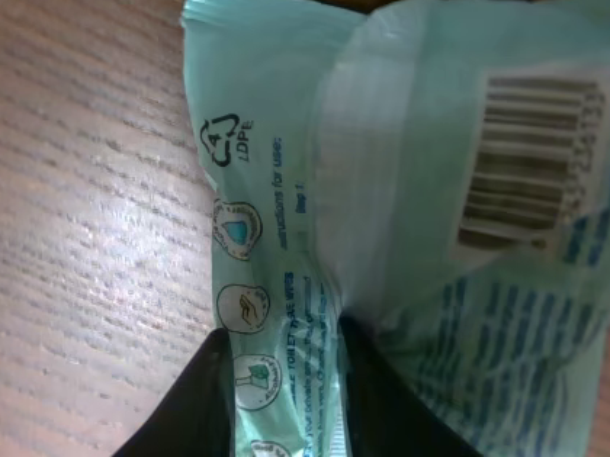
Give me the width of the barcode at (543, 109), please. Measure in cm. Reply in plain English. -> The real-world width of the barcode at (543, 109) is close to 2.1 cm.
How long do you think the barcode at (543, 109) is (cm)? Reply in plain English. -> End to end, the barcode at (543, 109) spans about 3.1 cm.
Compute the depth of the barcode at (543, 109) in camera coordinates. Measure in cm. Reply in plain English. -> The depth of the barcode at (543, 109) is 8.3 cm.
